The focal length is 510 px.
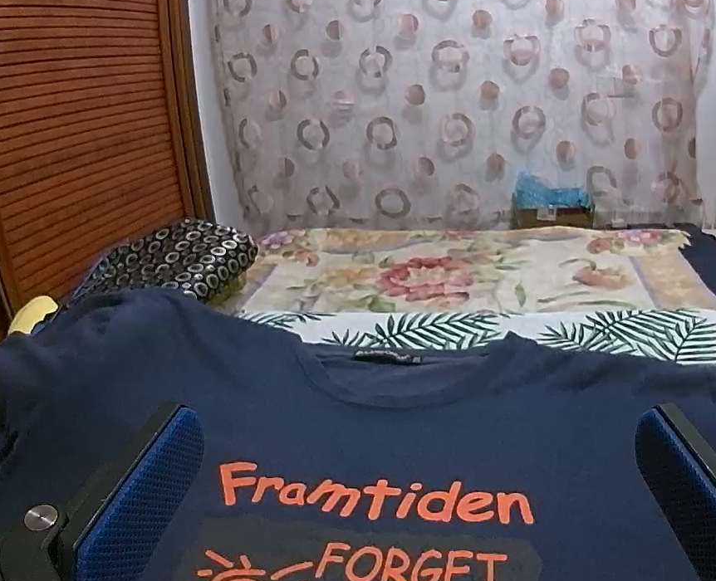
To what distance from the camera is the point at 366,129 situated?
215.9 centimetres

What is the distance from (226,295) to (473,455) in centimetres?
34.3

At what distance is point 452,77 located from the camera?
198.5cm

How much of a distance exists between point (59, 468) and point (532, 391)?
1.124 feet

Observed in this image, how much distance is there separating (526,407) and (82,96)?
1144 mm

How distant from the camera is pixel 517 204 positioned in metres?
2.01

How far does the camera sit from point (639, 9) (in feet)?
5.39

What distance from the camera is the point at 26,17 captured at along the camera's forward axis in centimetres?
80.0

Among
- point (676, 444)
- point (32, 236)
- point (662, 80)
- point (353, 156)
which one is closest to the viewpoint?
point (676, 444)

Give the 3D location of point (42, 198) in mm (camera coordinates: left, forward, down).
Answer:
(671, 935, -182)

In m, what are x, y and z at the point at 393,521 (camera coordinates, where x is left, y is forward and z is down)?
(-0.017, 0.264, 0.127)

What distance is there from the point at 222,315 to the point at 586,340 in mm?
316

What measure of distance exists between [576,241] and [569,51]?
973 millimetres

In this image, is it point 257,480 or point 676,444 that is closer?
point 676,444

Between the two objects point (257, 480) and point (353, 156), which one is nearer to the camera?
point (257, 480)

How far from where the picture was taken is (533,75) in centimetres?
189.1

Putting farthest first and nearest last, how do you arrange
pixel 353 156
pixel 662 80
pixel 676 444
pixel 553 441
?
pixel 353 156, pixel 662 80, pixel 553 441, pixel 676 444

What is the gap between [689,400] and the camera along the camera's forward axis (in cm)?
29.2

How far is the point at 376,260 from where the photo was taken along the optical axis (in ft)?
4.56

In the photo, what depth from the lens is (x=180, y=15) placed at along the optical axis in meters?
1.33

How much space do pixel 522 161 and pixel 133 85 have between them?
5.021 feet

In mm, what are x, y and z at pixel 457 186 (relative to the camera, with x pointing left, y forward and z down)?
(-418, 2142, -442)

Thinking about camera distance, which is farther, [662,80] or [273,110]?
[273,110]
